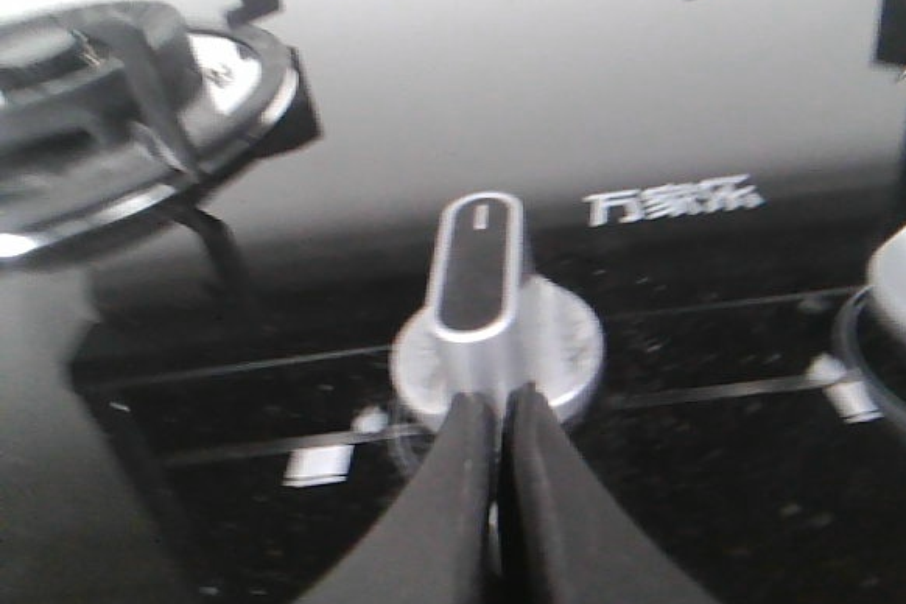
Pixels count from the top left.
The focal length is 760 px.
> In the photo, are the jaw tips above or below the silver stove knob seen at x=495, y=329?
Below
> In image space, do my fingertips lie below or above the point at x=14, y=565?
Above
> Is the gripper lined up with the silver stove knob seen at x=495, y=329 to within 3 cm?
Yes
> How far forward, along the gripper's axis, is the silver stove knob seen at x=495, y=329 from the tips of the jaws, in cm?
1.7 cm
